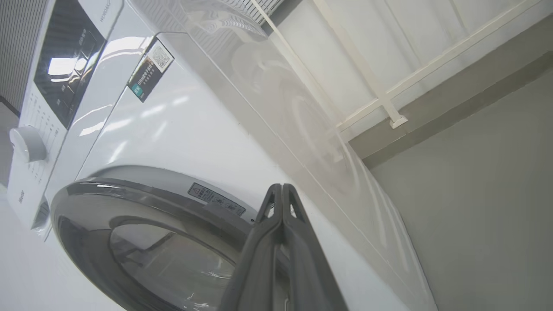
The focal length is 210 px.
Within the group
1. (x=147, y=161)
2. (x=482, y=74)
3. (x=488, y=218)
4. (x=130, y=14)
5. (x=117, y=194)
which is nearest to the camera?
(x=130, y=14)

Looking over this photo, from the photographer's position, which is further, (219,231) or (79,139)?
(79,139)

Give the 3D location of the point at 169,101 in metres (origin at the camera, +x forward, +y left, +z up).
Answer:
(0.210, 0.104, 0.069)

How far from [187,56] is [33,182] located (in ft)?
1.451

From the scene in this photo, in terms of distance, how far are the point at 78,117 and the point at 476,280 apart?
0.794 m

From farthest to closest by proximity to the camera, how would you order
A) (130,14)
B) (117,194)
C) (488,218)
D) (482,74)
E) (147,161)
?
(482,74)
(488,218)
(147,161)
(117,194)
(130,14)

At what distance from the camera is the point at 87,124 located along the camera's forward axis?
26.0cm

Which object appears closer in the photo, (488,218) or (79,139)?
(79,139)

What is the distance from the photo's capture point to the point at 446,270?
0.518 meters

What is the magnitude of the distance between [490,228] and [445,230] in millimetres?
102

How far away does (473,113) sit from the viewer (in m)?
0.838

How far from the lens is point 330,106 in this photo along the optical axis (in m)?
1.103

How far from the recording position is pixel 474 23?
79.8 centimetres

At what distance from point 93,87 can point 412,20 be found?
1.114 meters

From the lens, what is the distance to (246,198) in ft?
0.765

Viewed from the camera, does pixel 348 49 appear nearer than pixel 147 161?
No

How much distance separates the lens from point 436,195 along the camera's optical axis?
2.308 feet

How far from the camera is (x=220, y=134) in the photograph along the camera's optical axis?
211mm

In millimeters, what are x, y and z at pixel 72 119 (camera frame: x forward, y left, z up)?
(266, 258, 67)

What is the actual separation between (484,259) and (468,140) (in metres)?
0.489

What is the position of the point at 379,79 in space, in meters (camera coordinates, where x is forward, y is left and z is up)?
(0.988, -0.487, 0.430)

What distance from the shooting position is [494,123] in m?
0.737

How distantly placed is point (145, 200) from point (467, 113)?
3.749ft
